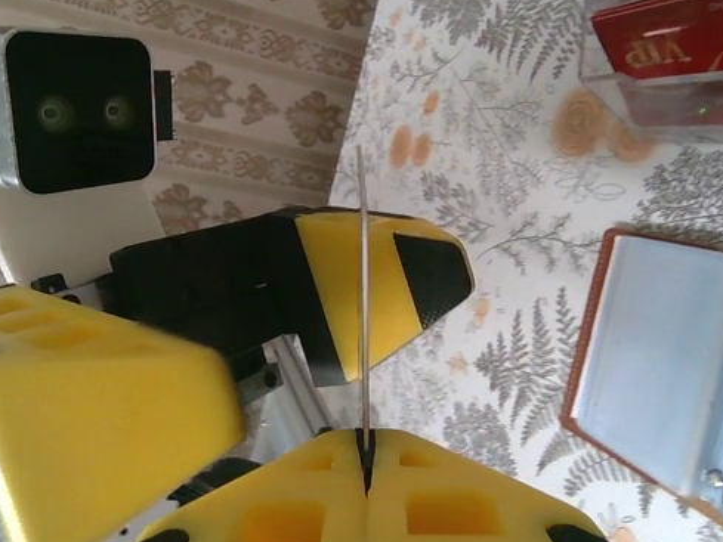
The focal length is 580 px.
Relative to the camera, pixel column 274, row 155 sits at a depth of 690 millimeters.
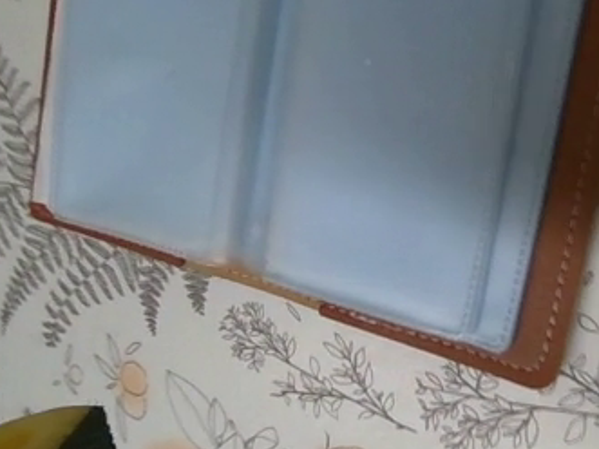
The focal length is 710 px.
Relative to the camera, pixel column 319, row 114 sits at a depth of 164 millimeters.
